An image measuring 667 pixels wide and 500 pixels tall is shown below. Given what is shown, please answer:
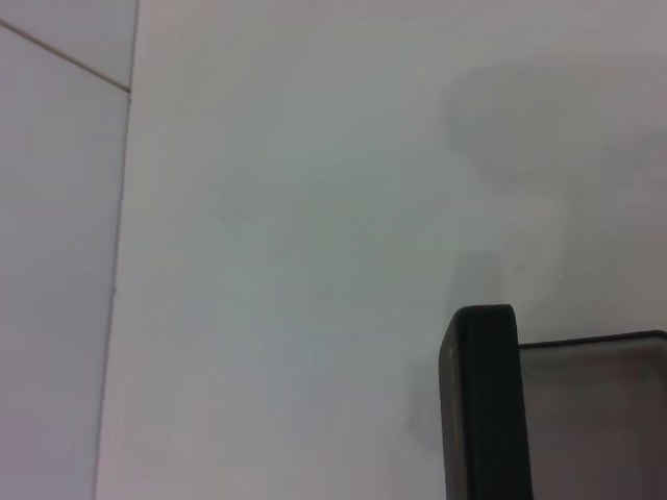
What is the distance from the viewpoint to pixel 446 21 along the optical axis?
12.28 inches

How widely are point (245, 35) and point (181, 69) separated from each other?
55mm

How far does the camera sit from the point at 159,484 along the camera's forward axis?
349 millimetres

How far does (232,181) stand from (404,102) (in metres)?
0.115

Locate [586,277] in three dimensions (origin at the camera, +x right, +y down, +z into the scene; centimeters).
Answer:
(10.0, 1.0, 24.7)

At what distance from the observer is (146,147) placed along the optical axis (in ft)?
1.394

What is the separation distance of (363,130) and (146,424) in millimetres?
206

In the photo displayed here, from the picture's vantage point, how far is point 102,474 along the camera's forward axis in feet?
1.231

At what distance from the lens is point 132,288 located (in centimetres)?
40.0

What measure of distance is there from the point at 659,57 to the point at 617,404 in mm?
135

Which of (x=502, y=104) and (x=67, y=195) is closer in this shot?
(x=502, y=104)

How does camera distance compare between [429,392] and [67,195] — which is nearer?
[429,392]

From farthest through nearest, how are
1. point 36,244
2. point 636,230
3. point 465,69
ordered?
point 36,244, point 465,69, point 636,230

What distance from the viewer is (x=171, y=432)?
0.354 m

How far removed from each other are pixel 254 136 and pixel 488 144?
14.5 cm

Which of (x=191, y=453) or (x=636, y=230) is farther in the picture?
(x=191, y=453)

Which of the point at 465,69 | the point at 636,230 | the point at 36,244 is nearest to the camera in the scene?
the point at 636,230

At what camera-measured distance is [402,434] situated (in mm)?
276

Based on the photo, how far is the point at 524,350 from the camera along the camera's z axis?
0.252 metres

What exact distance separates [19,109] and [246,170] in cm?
13.2

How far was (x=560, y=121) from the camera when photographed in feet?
0.876

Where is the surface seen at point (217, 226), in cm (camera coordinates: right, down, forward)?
(-6.4, -1.5, 37.2)

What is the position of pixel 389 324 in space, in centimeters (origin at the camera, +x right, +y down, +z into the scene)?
(2.9, 3.3, 29.1)
